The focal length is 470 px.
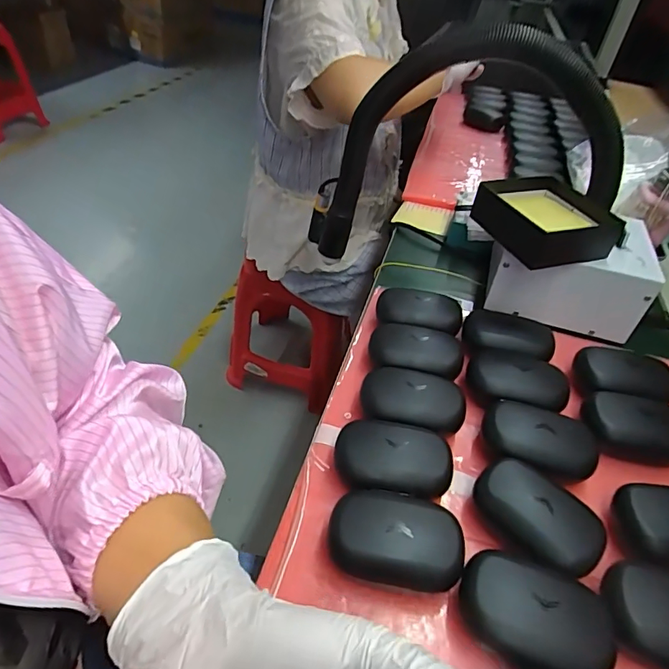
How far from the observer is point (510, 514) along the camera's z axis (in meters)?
0.319

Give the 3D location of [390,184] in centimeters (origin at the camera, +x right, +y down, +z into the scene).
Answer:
(12.6, -33.9, 106.7)

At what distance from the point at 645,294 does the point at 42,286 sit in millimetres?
502

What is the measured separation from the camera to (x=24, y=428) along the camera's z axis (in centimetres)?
20.1

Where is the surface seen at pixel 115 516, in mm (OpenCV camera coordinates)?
(-107, 89, 231)

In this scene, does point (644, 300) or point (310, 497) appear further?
point (644, 300)

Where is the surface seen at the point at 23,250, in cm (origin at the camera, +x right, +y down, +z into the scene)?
(-15.4, -4.1, 23.4)

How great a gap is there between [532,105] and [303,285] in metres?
0.643

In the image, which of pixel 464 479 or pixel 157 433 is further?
pixel 464 479

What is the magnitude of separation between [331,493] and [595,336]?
0.344m

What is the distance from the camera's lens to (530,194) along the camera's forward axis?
1.707 ft

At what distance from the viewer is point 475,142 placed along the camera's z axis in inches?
37.97

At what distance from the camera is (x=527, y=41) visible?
0.404 metres

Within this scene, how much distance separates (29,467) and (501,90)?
3.882 feet

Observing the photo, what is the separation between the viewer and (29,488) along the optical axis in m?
0.210

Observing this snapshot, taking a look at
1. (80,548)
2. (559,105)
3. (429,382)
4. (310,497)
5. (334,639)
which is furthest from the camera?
(559,105)

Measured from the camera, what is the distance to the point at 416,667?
165 millimetres

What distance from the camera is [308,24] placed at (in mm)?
653

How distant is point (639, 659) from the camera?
0.274 metres

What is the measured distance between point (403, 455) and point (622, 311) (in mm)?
301

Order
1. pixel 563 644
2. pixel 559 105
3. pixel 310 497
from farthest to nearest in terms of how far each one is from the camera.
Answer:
pixel 559 105 → pixel 310 497 → pixel 563 644

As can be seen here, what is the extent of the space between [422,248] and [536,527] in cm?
42.5

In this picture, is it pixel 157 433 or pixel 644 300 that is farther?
pixel 644 300
